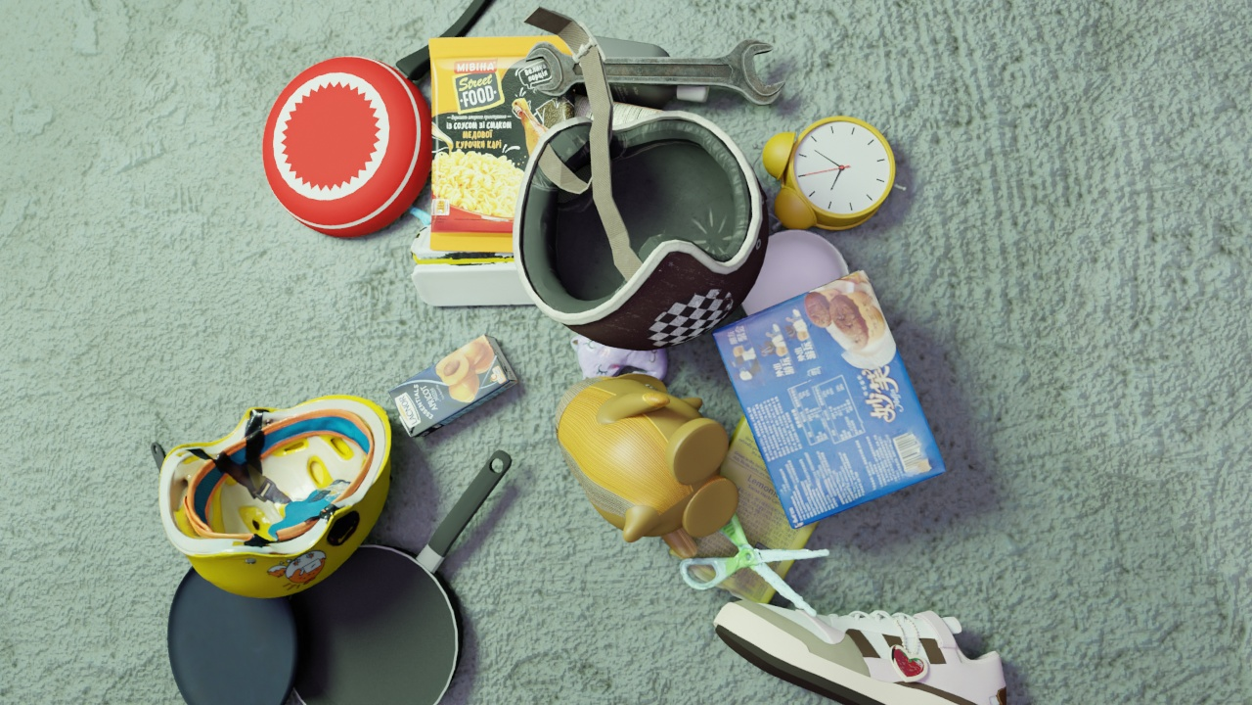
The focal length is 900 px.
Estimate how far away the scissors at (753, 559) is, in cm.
86.8
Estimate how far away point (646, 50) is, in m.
0.945
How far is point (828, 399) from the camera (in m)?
0.830
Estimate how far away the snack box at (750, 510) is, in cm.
93.5
